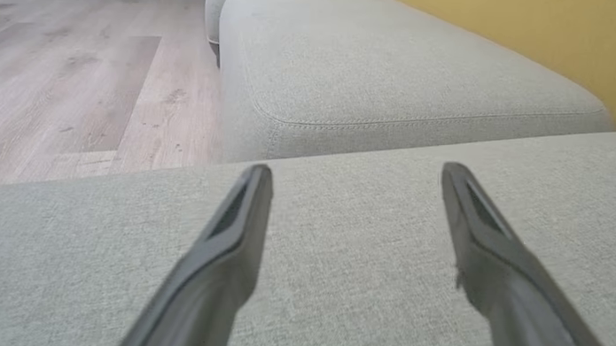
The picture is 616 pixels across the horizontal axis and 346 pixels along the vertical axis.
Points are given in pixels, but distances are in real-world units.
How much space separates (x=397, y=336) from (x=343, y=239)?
6.9 cm

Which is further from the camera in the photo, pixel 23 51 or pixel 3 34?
pixel 3 34

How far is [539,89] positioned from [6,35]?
2.244m

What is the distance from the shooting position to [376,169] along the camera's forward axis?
1.096 ft

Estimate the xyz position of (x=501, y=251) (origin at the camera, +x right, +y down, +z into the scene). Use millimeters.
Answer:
(34, 14, 75)

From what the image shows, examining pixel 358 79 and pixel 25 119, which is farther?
pixel 25 119

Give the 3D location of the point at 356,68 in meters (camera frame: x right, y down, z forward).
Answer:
(0.069, -0.148, 0.601)

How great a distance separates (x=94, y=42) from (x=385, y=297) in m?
2.092

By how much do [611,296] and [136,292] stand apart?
228 mm

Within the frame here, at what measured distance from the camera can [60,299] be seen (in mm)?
209

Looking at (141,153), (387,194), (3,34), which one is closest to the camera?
(387,194)

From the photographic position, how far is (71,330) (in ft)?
0.632

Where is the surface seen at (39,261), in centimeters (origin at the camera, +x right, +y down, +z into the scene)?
(-13.5, 4.4, 23.4)

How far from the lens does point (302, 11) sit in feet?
3.105

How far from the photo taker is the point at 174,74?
1640mm

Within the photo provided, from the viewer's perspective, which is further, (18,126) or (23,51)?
(23,51)

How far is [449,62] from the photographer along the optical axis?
2.080 feet

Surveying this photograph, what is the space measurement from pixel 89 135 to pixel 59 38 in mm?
1105

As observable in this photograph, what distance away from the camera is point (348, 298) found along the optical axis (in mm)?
205

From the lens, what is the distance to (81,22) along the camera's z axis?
7.532 ft

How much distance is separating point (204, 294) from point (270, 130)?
454mm

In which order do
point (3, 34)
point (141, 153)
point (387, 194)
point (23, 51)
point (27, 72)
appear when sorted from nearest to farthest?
1. point (387, 194)
2. point (141, 153)
3. point (27, 72)
4. point (23, 51)
5. point (3, 34)

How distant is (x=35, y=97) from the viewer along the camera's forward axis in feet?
4.540
